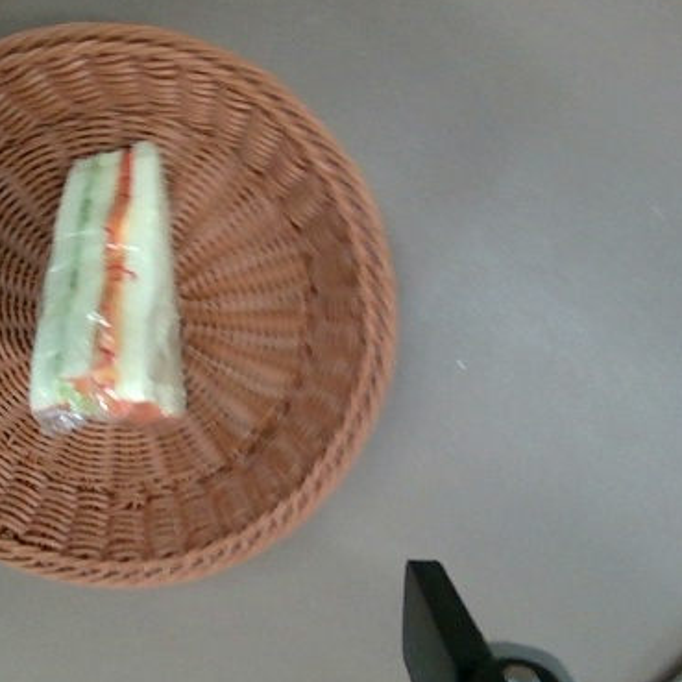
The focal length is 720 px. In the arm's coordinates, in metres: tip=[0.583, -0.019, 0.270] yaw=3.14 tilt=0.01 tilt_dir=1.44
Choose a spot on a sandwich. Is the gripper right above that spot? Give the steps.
Sandwich: pixel (108, 285)
Going straight down, the gripper lands at: (229, 353)
Gap right in the picture ≈ -0.052 m
Gap up in the picture ≈ 0.048 m
Picture right, in the arm's axes = (cos(yaw), sin(yaw)) = (cos(3.14), sin(3.14)) = (-1.000, 0.002)
Picture up, in the arm's axes = (-sin(yaw), cos(yaw)) = (-0.002, -1.000)
Move = gap right * picture right + gap up * picture up = -0.052 * (-1.000, 0.002) + 0.048 * (-0.002, -1.000) = (0.052, -0.048) m
New position = tip + move = (0.583, -0.019) + (0.052, -0.048) = (0.635, -0.067) m
Length of the move = sqrt(0.052^2 + (-0.048)^2) = 0.071 m
Lined up (within 0.02 m)? 0.071 >= 0.02, so no
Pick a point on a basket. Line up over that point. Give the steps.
Basket: pixel (267, 440)
Going straight down, the gripper lands at: (229, 353)
Gap right in the picture ≈ 0.020 m
Gap up in the picture ≈ -0.051 m
Picture right, in the arm's axes = (cos(yaw), sin(yaw)) = (cos(3.14), sin(3.14)) = (-1.000, 0.002)
Picture up, in the arm's axes = (-sin(yaw), cos(yaw)) = (-0.002, -1.000)
Move = gap right * picture right + gap up * picture up = 0.020 * (-1.000, 0.002) + (-0.051) * (-0.002, -1.000) = (-0.020, 0.051) m
New position = tip + move = (0.583, -0.019) + (-0.020, 0.051) = (0.563, 0.032) m
Length of the move = sqrt((-0.020)^2 + 0.051^2) = 0.055 m
Lined up to begin with (within 0.02 m)? 0.055 >= 0.02, so no
